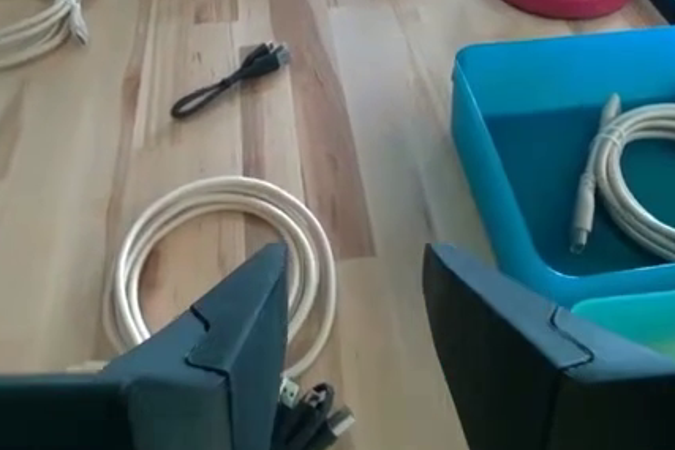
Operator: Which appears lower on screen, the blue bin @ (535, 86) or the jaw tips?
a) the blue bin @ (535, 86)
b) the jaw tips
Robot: b
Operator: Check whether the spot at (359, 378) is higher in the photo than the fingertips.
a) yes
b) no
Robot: b
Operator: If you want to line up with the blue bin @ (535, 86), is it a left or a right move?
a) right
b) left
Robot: a
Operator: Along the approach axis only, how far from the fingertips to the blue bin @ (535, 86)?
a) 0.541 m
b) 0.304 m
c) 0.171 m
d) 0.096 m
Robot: b
